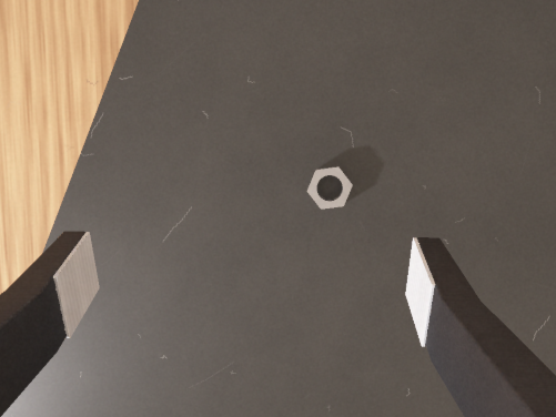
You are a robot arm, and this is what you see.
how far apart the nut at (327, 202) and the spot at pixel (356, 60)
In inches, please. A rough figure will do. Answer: approximately 2 in
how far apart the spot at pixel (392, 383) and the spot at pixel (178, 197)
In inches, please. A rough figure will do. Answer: approximately 5 in
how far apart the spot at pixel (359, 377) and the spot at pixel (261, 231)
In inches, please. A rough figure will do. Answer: approximately 3 in
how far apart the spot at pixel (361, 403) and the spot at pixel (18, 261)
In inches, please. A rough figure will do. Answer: approximately 7 in
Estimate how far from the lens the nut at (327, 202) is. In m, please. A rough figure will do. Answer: approximately 0.21 m
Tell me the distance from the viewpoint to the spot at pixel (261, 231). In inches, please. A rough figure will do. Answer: approximately 9 in
